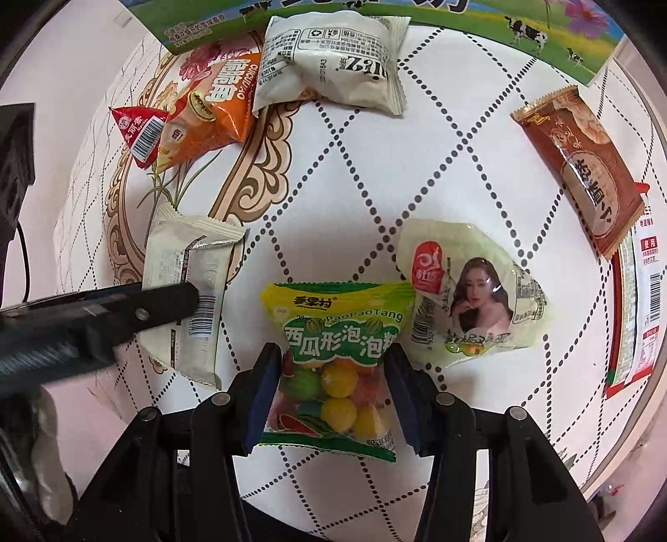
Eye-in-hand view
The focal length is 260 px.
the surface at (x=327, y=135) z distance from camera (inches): 4.5
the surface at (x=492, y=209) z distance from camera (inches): 3.6
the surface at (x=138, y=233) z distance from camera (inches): 6.4
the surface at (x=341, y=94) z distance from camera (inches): 4.2
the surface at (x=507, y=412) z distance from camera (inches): 2.5
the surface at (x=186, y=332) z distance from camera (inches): 5.4
